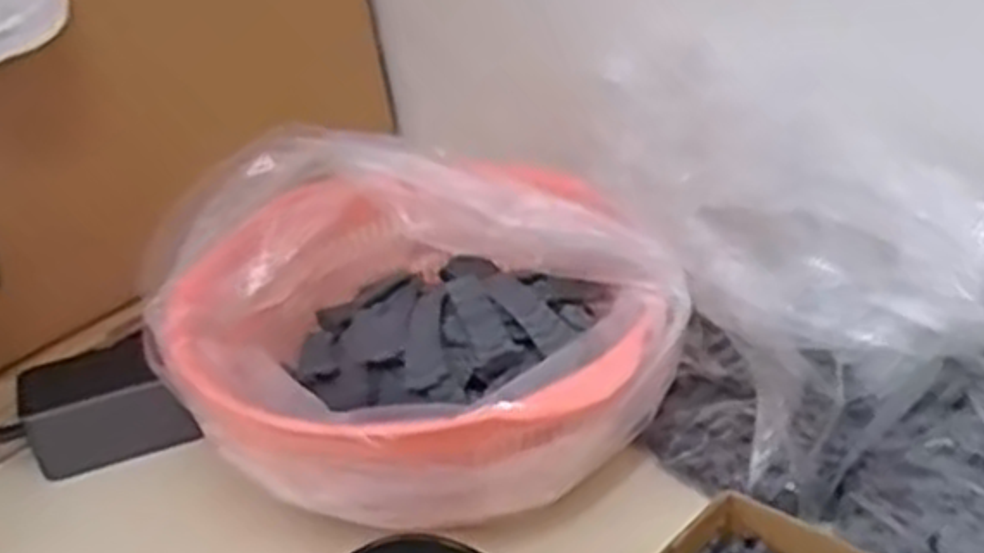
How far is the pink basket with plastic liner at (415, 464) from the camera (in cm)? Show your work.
Edges: (143, 322), (688, 322)
Real span: about 29.6 cm
Apparent span = 688 - 143 = 545 px
Focal length: about 1140 px
Depth = focal length * real span / apparent span = 1140 * 29.6 / 545 = 61.9 cm
